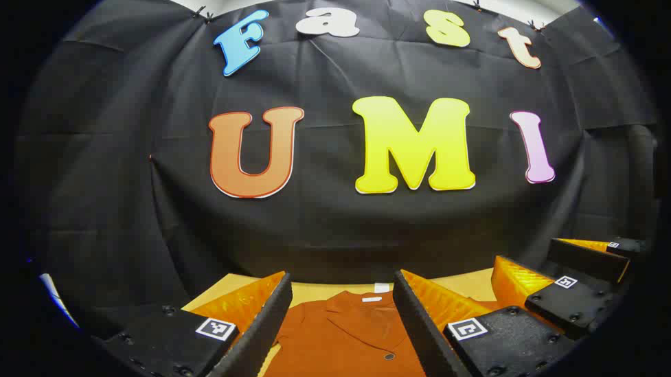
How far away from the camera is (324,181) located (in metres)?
0.580

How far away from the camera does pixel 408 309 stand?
97 mm

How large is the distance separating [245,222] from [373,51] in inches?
28.61

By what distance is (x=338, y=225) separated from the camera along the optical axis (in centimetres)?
58.0

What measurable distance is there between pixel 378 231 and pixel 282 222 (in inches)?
10.45

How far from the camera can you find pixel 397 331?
381 mm

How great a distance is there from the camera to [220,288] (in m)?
0.572

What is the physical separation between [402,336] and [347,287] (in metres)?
0.280

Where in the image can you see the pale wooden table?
(321, 290)

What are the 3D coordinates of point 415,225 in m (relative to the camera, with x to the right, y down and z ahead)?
(0.216, 0.116, 0.562)

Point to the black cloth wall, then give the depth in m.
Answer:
(334, 221), 0.580 m

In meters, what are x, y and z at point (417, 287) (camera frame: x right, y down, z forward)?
(0.047, 0.066, 0.110)

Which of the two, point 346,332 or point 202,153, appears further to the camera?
point 202,153

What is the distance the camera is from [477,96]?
0.551 m

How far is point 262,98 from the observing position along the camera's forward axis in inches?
23.41

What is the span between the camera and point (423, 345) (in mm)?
65

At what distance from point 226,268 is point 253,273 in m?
0.108

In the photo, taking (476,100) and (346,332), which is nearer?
(346,332)
